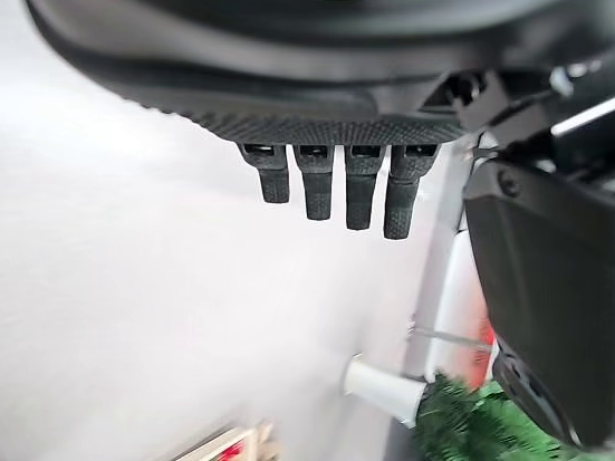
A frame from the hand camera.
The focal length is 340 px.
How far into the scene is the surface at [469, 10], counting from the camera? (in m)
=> 0.044 meters
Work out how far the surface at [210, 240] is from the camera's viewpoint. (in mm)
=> 880 millimeters
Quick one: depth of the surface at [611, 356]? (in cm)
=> 5.8 centimeters
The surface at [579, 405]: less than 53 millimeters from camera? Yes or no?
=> No
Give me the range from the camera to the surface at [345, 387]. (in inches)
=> 69.6 inches
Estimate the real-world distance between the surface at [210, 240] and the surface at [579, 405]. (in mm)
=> 867 millimeters
